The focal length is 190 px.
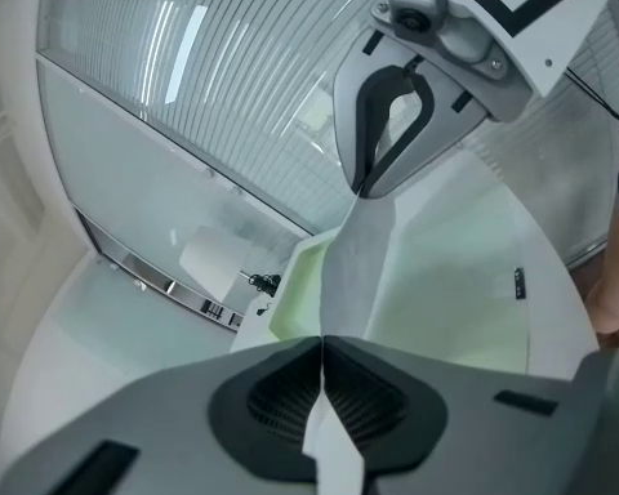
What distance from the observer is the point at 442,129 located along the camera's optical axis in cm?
8.8

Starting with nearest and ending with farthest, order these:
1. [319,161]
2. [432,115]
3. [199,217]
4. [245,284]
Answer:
[432,115] < [319,161] < [199,217] < [245,284]

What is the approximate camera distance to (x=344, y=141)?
0.122 meters

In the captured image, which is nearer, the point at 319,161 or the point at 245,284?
the point at 319,161

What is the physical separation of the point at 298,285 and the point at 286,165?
332 millimetres

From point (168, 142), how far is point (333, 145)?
0.469 metres

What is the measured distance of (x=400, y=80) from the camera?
8.8cm

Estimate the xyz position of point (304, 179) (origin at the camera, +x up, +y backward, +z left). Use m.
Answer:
(0.182, -0.507, 0.013)

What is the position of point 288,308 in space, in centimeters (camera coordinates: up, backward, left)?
(-17.0, -52.8, 5.9)

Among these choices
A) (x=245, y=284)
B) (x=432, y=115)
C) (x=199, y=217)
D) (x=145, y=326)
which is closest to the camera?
(x=432, y=115)

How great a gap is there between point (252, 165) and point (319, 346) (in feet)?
1.673

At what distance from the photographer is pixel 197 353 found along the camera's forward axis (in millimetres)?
1862

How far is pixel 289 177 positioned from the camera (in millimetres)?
508

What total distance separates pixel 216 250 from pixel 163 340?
2051mm

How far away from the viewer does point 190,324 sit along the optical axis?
1.978 m

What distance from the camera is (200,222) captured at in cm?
70.9

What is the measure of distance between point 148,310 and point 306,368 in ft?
8.399

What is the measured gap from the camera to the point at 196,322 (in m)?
2.028

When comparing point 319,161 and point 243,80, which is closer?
point 243,80

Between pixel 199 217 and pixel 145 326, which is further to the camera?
pixel 145 326

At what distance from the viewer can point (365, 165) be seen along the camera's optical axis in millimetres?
127

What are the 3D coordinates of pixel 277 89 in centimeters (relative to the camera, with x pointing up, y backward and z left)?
(33.0, -33.8, 6.9)

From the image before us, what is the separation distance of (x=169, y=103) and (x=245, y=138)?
0.238 metres
